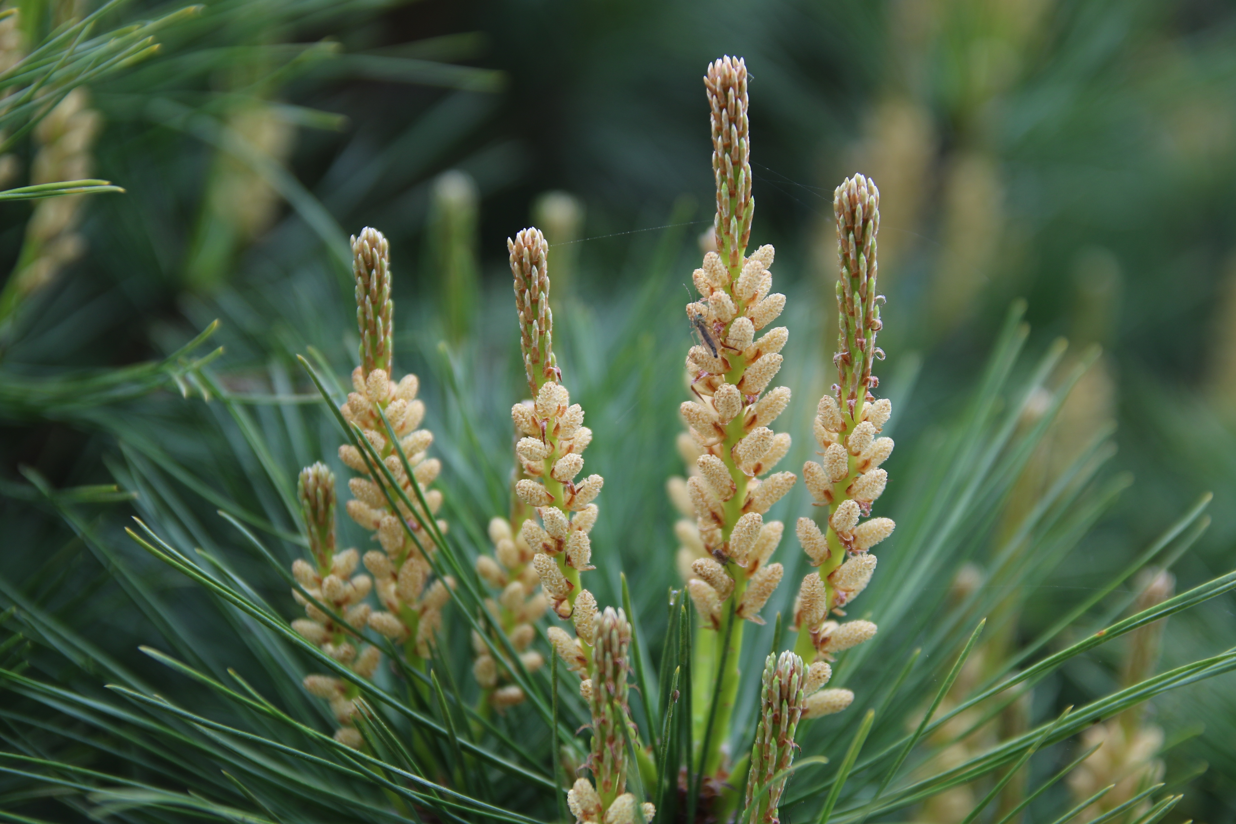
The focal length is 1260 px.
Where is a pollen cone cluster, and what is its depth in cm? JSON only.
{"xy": [734, 388], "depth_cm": 22.3}
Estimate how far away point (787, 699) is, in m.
0.22
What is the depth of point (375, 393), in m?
0.23
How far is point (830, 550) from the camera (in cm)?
23.6
